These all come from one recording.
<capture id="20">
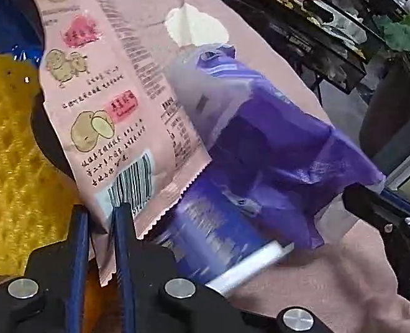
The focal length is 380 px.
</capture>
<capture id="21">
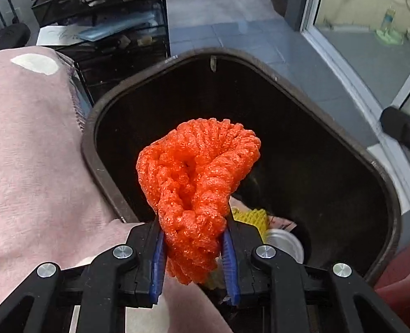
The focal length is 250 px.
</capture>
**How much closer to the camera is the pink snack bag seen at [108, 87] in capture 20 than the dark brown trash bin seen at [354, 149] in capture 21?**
91 mm

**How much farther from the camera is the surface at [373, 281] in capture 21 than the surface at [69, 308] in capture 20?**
83 mm

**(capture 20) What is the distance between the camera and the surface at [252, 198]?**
~219 mm

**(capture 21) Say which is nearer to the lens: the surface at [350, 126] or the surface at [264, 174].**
the surface at [264, 174]

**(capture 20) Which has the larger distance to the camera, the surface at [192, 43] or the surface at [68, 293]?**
the surface at [192, 43]

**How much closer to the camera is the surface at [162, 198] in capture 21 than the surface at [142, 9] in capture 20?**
211 mm

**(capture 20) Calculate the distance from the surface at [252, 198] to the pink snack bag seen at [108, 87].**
~122 mm

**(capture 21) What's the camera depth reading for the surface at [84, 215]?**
~165 mm

